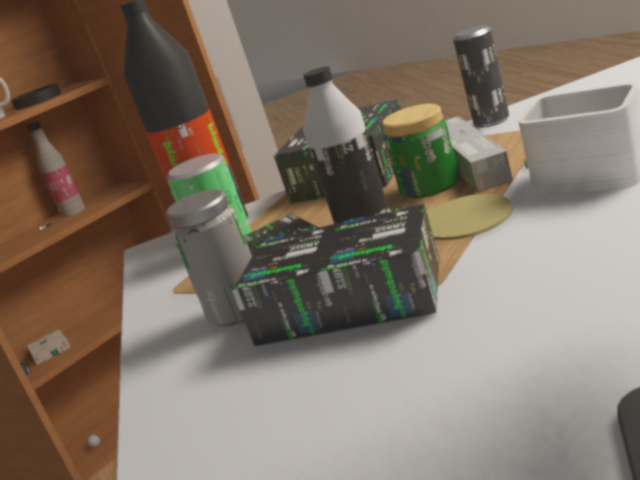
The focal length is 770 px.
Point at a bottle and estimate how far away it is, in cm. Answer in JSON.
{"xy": [341, 151], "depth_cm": 82.5}
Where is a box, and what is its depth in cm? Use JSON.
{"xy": [478, 156], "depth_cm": 87.5}
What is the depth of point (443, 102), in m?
3.959
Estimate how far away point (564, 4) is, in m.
4.261
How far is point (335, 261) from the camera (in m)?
0.676
